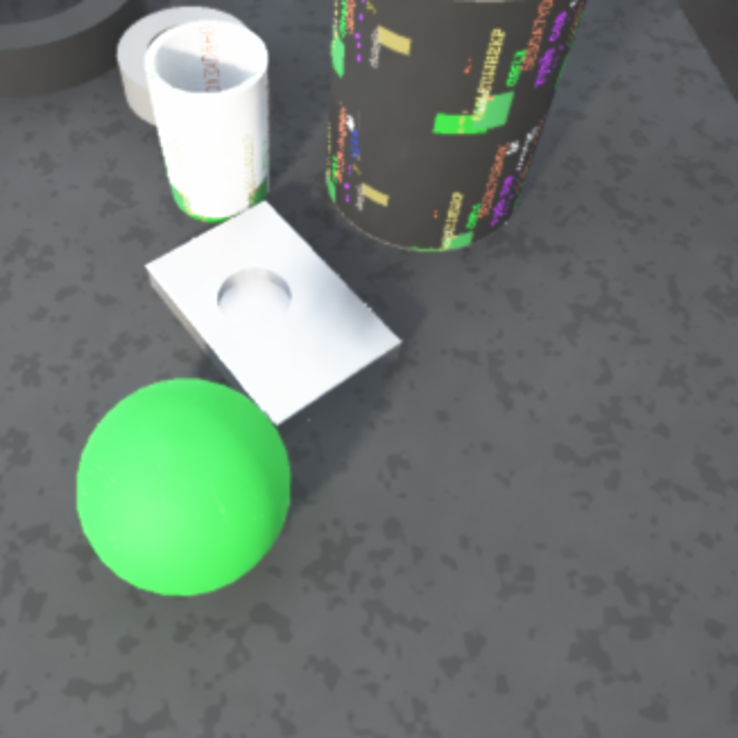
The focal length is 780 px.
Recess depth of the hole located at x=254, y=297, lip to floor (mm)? Approximately 7 millimeters.
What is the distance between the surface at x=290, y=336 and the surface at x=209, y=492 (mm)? Approximately 81 millimeters.
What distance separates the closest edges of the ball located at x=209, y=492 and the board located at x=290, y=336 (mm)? Approximately 10 millimeters.
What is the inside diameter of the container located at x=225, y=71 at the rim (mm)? Approximately 35 millimeters.
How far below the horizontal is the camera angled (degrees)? Approximately 59 degrees.
